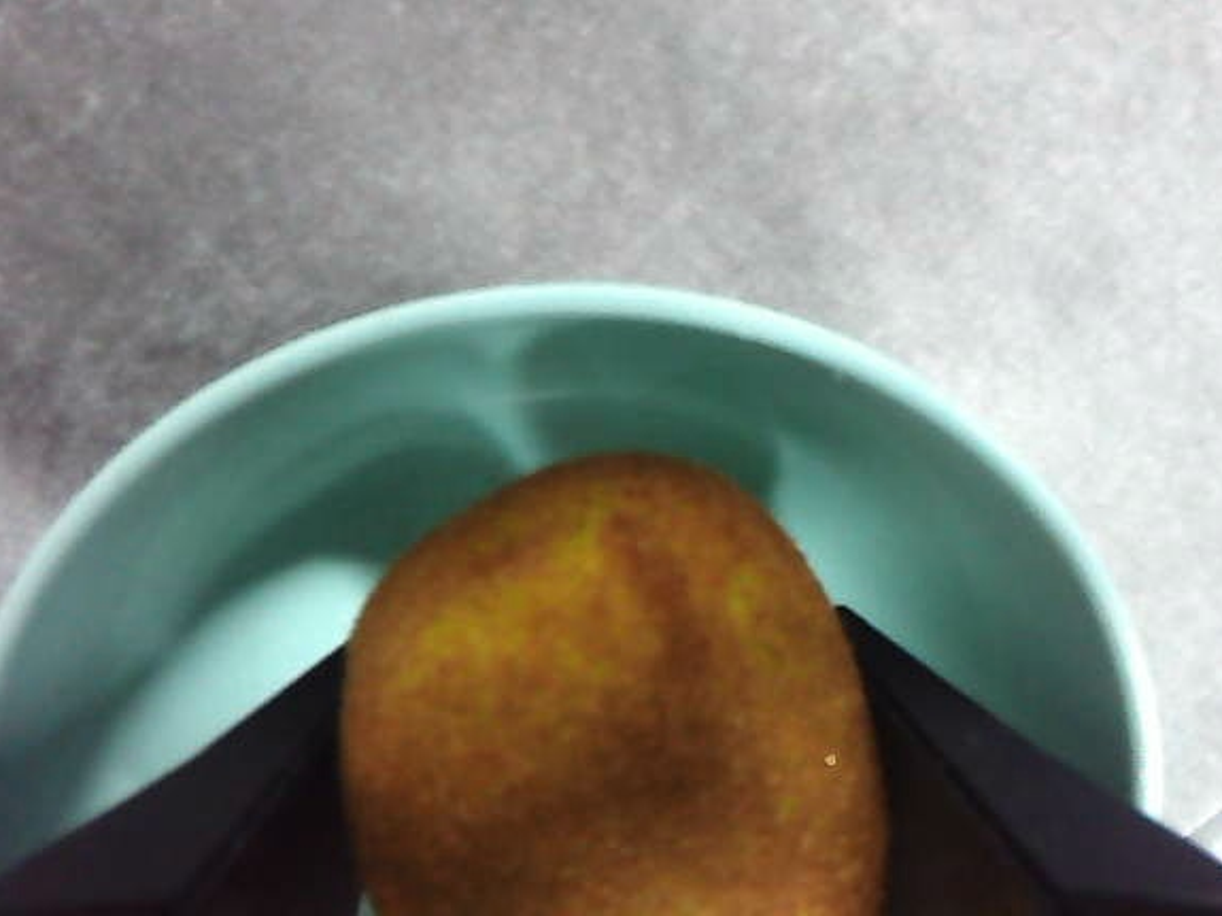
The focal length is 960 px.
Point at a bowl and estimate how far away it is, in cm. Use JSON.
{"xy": [224, 553], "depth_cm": 11.5}
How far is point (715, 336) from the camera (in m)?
0.101
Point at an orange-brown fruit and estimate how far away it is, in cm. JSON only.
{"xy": [606, 708], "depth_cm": 8.0}
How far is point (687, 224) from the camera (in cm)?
14.0
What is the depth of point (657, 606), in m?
0.086
